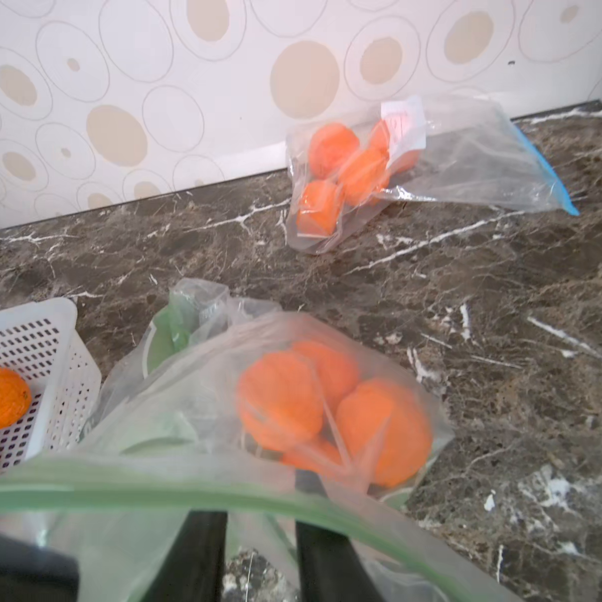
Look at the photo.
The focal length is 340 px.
Q: The white perforated plastic basket at x=15, y=322 — how far ahead of the fingertips along the approach axis in centimetres? Answer in JSON.
A: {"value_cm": 26.8}
Q: In which direction and by how much should the end effector translate sideways to align with the white perforated plastic basket at x=15, y=322 in centimetres? Answer in JSON. Use signs: + is left.
A: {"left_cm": 28.5}
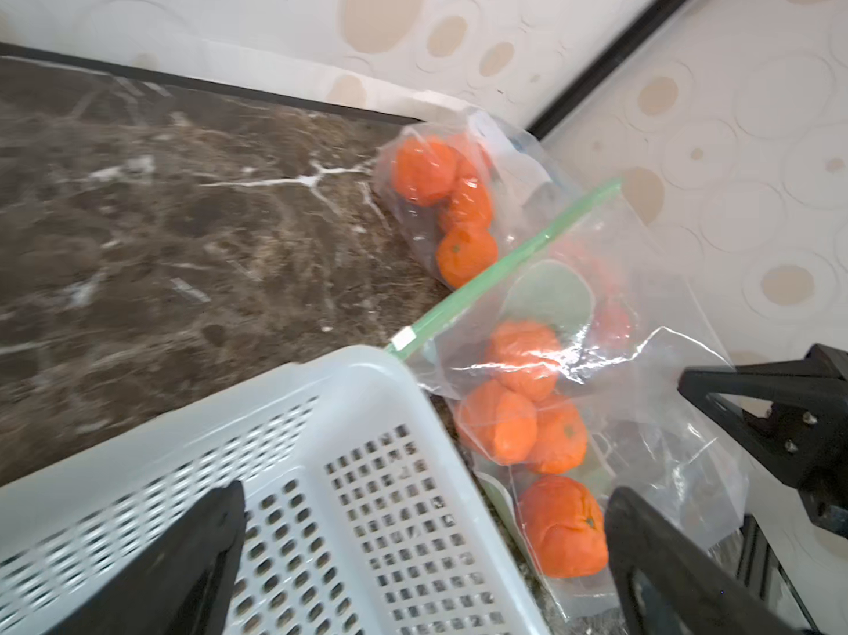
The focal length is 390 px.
Q: The white basket at x=351, y=362 — how far ahead of the fingertips along the approach axis in centimetres? Answer in JSON.
A: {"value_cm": 10.8}
Q: In which direction and by how much should the end effector translate sideways to align with the white basket at x=351, y=362 in centimetres? Answer in JSON. Use signs: + is left.
A: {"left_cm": 3.7}
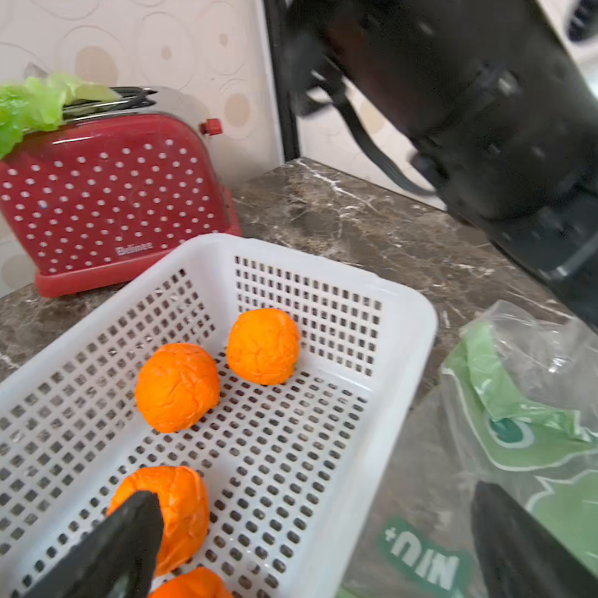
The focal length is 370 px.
Q: The white perforated basket at x=411, y=333 — how far ahead of the fingertips along the approach axis in centimetres? Answer in JSON.
A: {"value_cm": 19.2}
Q: In which direction and by how much should the end effector translate sideways to align with the white perforated basket at x=411, y=333 in centimetres? Answer in JSON. Count left as positive.
A: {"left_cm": -7.5}
